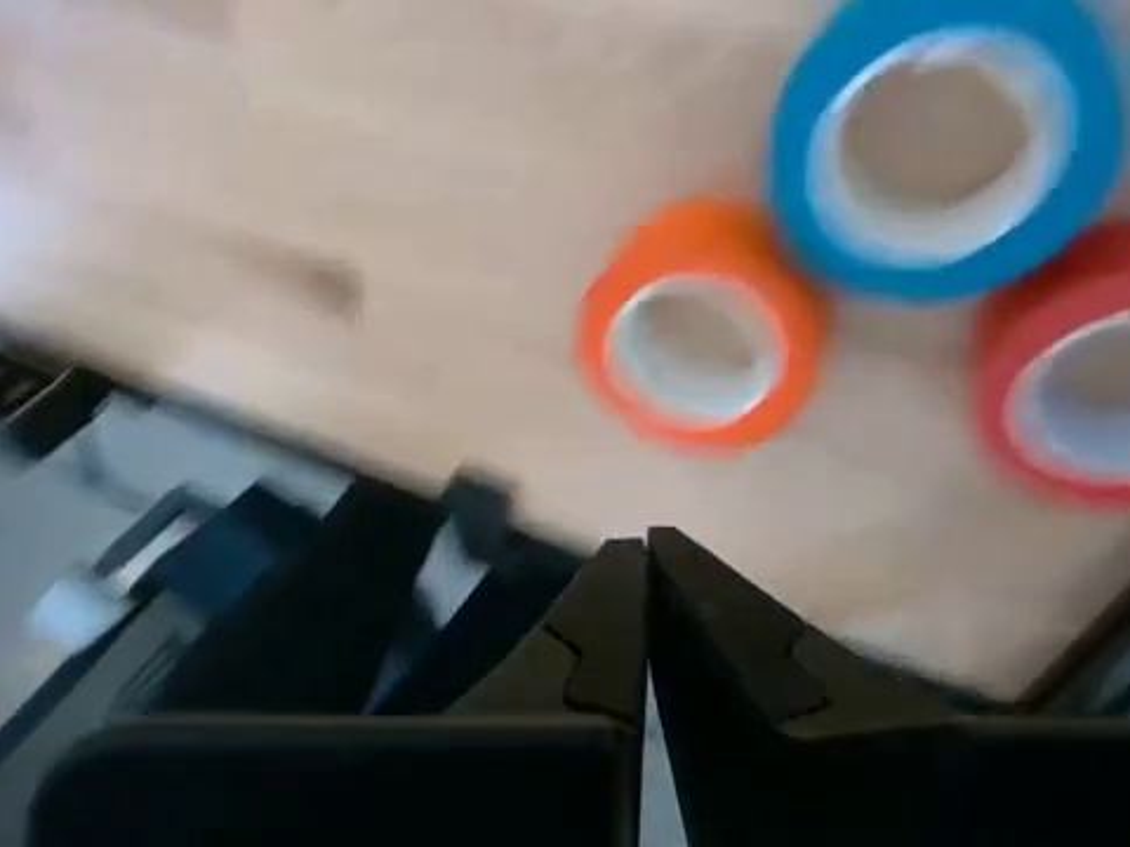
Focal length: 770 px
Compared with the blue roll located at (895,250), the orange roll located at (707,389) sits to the left in the photo.
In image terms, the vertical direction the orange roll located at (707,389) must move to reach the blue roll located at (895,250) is up.
